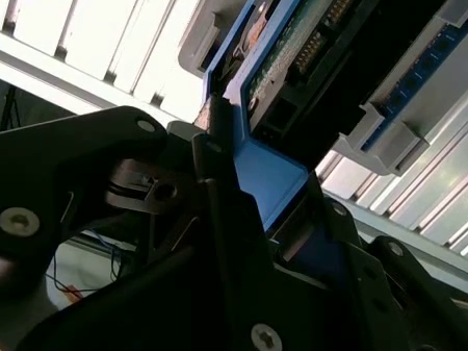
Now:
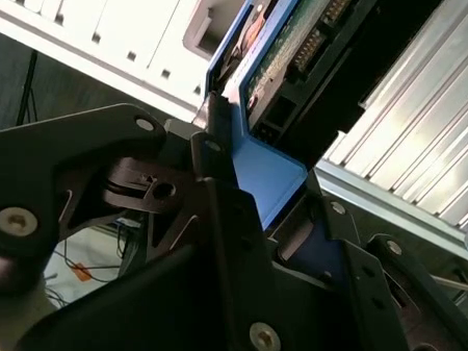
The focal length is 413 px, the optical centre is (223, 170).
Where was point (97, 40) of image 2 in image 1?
[62, 55]
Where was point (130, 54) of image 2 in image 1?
[108, 75]
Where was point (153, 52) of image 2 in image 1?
[139, 73]
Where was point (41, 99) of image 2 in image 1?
[27, 110]
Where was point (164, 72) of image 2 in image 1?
[155, 98]
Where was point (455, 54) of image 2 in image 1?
out of view
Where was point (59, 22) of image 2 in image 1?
[10, 33]
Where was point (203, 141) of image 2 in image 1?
on the gripper
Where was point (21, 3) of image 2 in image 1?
out of view
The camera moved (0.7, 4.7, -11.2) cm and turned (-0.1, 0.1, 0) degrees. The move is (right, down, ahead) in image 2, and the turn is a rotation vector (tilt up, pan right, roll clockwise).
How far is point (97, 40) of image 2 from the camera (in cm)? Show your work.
In image 1: (62, 55)
Lens distortion: small
Without the rotation = (62, 55) rotated by (0.1, -0.1, 0) degrees = (61, 54)
Shift in x = 61 - 97 = -36 px
Pixels from centre = 61 - 223 = -162 px
Depth = (focal length × move right - pixels from centre × move ahead) / shift = (413 × 0.7 - (-162) × (-11.2)) / (-36) = (289.1 - 1814.4) / (-36) = -1525.3 / (-36) = 42.4 cm
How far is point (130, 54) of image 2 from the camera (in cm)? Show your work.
In image 1: (108, 75)
Lens distortion: small
Without the rotation = (108, 75) rotated by (0.1, -0.1, 0) degrees = (107, 74)
Shift in x = 107 - 130 = -23 px
Pixels from centre = 107 - 223 = -116 px
Depth = (focal length × move right - pixels from centre × move ahead) / shift = (413 × 0.7 - (-116) × (-11.2)) / (-23) = (289.1 - 1299.2) / (-23) = -1010.1 / (-23) = 43.9 cm
